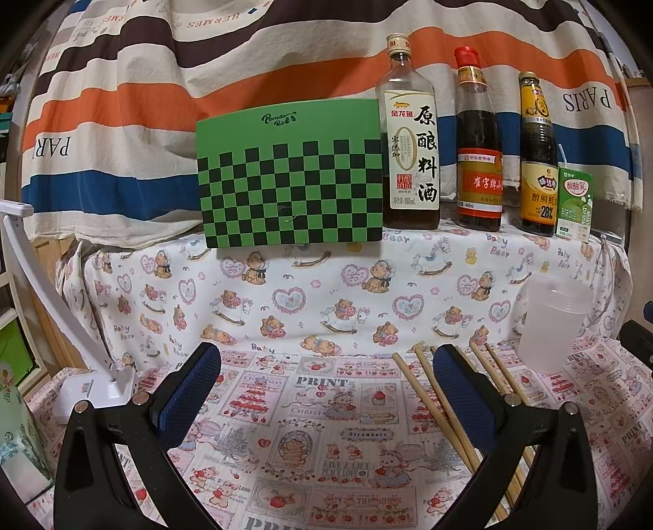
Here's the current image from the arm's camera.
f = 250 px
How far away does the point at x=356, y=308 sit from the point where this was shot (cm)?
around 27.5 cm
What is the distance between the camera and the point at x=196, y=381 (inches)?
around 3.2 in
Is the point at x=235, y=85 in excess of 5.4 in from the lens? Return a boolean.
true
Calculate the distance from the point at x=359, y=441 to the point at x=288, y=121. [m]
around 0.279 m
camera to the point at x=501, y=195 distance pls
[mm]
around 247 mm
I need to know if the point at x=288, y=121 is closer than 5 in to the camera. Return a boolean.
false
